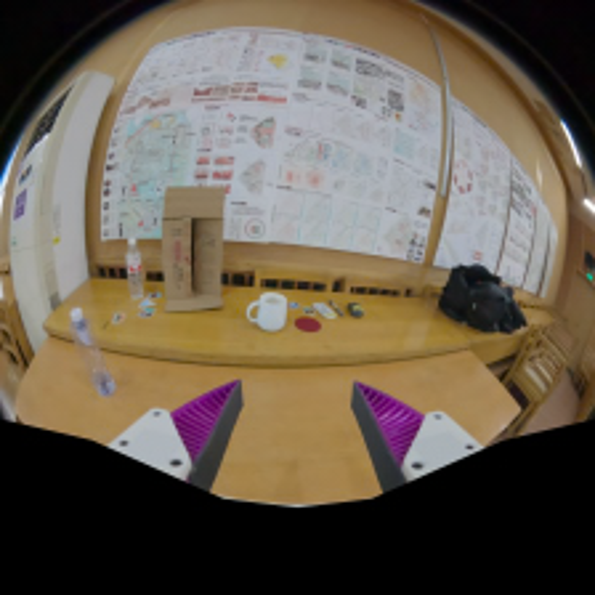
[INFO] sensor-to-cardboard box distance: 77 cm.
[INFO] pixel of the black bag: (482, 298)
[INFO] wall position in the image: (293, 120)
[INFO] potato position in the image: No potato in view.
